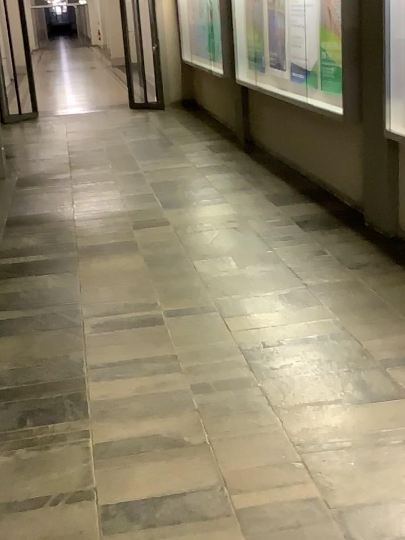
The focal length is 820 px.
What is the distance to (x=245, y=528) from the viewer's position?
105 inches

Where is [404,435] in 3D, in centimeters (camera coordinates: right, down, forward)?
(76, 62, 314)

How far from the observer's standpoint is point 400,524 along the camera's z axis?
2.63 metres

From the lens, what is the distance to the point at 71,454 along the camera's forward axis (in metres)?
3.18

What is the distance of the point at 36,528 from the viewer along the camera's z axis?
274 cm

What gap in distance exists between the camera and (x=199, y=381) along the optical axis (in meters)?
3.72

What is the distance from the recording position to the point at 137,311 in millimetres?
4570

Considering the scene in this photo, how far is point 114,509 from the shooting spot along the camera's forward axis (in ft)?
9.25

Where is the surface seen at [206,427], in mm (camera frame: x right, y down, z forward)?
(16, 632, 3316)

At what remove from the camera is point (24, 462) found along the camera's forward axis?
10.3ft

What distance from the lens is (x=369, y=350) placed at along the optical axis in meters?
3.92
